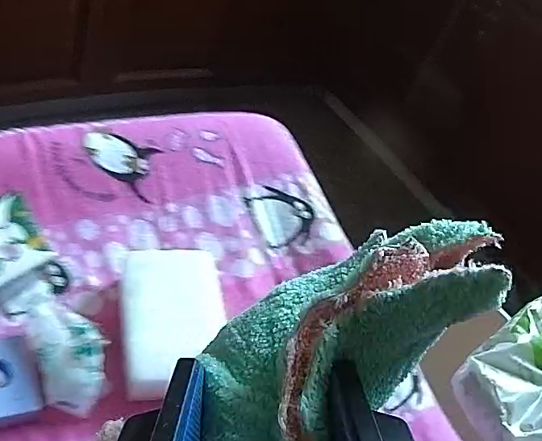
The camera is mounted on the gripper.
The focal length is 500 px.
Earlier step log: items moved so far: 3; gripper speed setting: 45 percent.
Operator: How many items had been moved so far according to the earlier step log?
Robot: The log says 3 items had been moved so far.
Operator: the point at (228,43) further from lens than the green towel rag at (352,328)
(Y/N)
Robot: Y
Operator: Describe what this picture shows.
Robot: A dark gripper holds a green cloth with a reddish-brown edge above a pink penguin-patterned mat, with a white block and some crumpled wrappers nearby.
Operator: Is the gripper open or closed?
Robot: The gripper is partly closed, with cloth held between its jaws.
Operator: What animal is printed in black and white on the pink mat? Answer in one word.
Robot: Penguin
